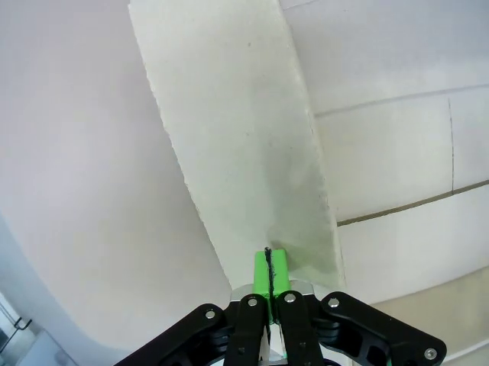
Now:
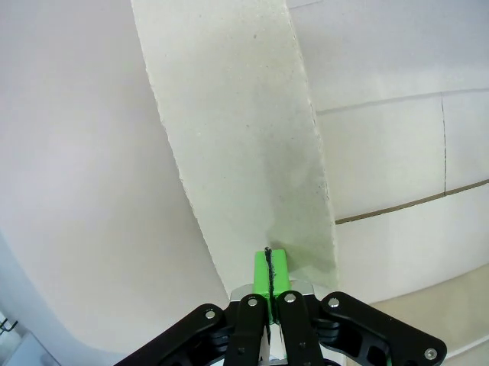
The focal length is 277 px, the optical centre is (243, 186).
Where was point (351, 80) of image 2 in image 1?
[354, 78]
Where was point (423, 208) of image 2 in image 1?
[430, 208]
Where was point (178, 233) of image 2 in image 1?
[184, 234]
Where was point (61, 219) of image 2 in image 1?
[69, 221]
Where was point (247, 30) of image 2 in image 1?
[239, 35]
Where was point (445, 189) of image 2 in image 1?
[453, 188]
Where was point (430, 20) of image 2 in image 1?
[435, 14]
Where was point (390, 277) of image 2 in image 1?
[396, 277]
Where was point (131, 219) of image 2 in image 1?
[138, 220]
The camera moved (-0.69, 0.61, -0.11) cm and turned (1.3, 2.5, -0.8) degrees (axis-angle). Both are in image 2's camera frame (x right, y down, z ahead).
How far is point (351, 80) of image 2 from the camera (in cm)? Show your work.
In image 1: (354, 78)
Lens distortion: too large to triangulate
Depth: about 19.0 cm
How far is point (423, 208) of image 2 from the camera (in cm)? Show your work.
In image 1: (430, 208)
Lens distortion: too large to triangulate
Depth: about 22.0 cm
